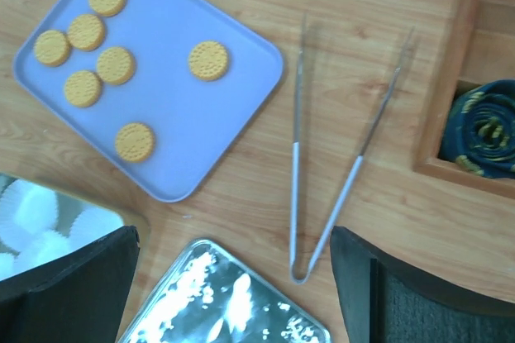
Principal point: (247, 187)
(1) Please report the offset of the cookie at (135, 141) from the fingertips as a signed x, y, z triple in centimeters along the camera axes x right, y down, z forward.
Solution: -12.6, -7.3, 26.8
